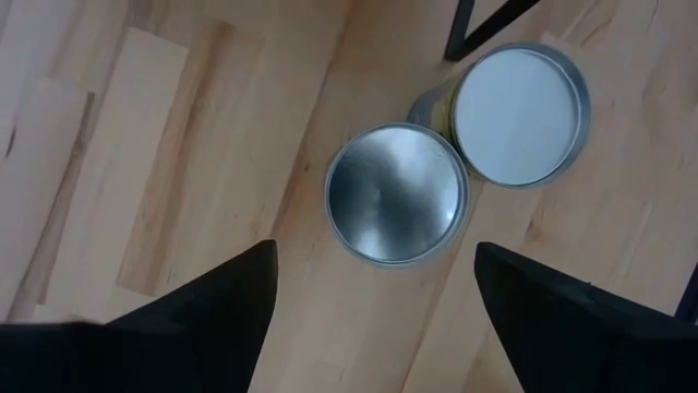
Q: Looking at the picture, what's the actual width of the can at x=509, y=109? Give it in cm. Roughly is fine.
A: 7 cm
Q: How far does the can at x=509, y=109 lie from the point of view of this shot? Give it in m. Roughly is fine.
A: 0.17 m
